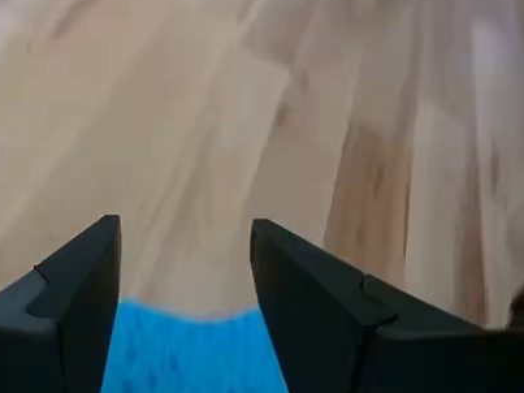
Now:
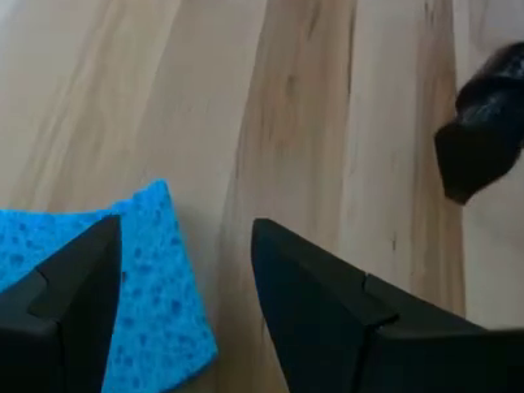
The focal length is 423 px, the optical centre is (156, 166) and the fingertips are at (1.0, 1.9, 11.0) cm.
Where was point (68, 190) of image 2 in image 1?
[164, 280]
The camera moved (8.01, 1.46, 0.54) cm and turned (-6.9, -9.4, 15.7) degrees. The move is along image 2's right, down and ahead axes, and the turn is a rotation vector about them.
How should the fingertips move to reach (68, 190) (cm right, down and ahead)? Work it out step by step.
Match in image 1: (164, 280)
Lens distortion: small
With the camera's turn undone = (164, 280) rotated by (6.9, 9.4, -15.7) degrees = (256, 213)
Disparity in x = 256 - 68 = 188 px
Pixels from centre = 256 - 156 = 100 px
Depth = (focal length × move right - pixels from centre × move ahead) / disparity = (423 × 8.01 - 100 × 0.54) / 188 = (3388.23 - 54) / 188 = 3334.23 / 188 = 17.7 cm
Right of the camera = (x - centre x) × depth / focal length = (68 - 156) × 17.7 / 423 = -3.7 cm
Down from the camera = (y - centre y) × depth / focal length = (190 - 166) × 17.7 / 423 = 1.0 cm
Offset = (right, down, depth) - fingertips = (-3.7, 1.0, 17.7) - (1.0, 1.9, 11.0) = (-4.7, -0.9, 6.7) cm
Would closing now pinch that exact spot? no
